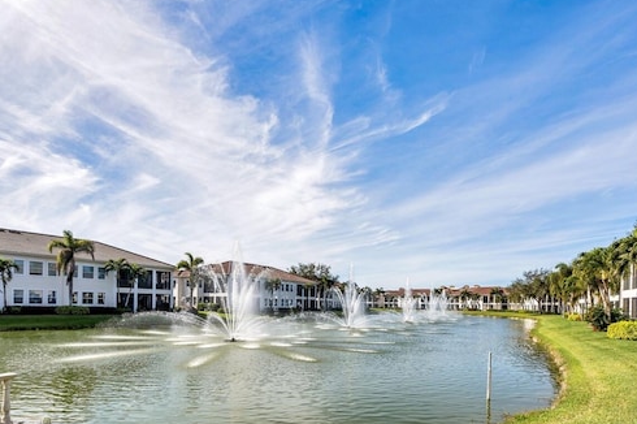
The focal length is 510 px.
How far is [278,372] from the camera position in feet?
58.8

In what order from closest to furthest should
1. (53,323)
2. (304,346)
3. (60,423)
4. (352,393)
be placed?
(60,423) → (352,393) → (304,346) → (53,323)

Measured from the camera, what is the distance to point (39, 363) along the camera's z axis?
19.8 metres

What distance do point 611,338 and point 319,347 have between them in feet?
54.9

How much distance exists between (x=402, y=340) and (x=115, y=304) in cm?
4082

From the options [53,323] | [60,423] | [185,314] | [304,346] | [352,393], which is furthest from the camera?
[185,314]

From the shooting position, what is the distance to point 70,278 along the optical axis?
51868mm

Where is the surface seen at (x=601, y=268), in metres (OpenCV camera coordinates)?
(25.72, 5.22, 46.93)

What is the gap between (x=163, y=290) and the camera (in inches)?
2707

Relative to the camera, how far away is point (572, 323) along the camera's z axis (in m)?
50.1

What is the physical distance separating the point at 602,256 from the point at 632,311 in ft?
17.0

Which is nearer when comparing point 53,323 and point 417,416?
point 417,416

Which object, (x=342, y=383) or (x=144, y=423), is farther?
(x=342, y=383)

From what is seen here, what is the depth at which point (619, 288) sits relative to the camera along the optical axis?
50904 mm

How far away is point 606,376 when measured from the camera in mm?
16070

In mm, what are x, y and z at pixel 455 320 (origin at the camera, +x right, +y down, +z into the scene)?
(19035, 15198, 70775)

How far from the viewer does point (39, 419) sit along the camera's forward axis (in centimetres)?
1107

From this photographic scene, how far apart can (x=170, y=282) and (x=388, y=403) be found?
2426 inches

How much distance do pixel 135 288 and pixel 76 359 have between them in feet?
148

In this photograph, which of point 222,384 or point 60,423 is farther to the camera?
point 222,384

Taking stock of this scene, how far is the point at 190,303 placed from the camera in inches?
2963

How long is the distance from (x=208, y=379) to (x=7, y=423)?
288 inches

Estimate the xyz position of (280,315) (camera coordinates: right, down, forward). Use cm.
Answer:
(-578, 1554, 7517)
